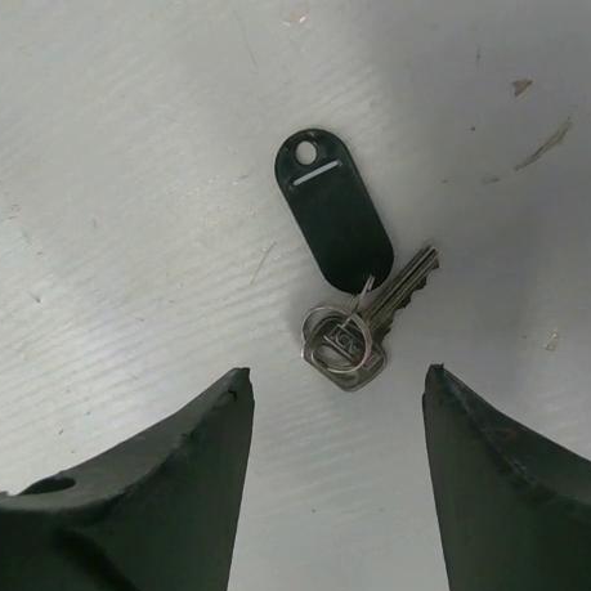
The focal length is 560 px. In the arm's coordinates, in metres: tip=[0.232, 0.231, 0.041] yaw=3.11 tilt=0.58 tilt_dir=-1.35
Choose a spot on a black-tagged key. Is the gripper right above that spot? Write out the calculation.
Black-tagged key: at (323, 189)
Spot straight below the gripper: (350, 349)
Gap right in the image ≈ -0.008 m
Gap up in the image ≈ 0.048 m
Image right, in the arm's axes = (cos(yaw), sin(yaw)) = (cos(3.11), sin(3.11)) = (-1.000, 0.032)
Image up, in the arm's axes = (-sin(yaw), cos(yaw)) = (-0.032, -1.000)
Move = gap right × image right + gap up × image up = -0.008 × (-1.000, 0.032) + 0.048 × (-0.032, -1.000) = (0.006, -0.048) m
Goal = tip + move = (0.232, 0.231) + (0.006, -0.048) = (0.238, 0.183) m
Length of the move = √(0.006² + (-0.048)²) = 0.048 m
Lined up (within 0.02 m)? 0.048 ≥ 0.02, so no
